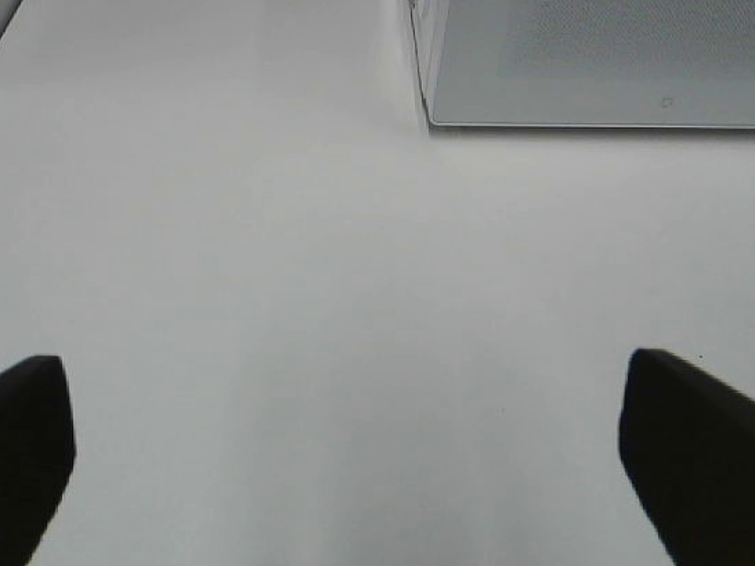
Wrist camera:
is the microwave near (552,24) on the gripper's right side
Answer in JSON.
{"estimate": true}
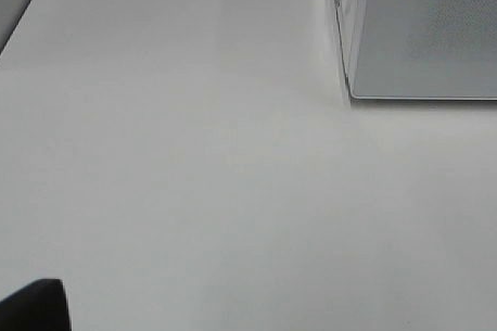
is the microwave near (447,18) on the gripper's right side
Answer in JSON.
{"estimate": true}
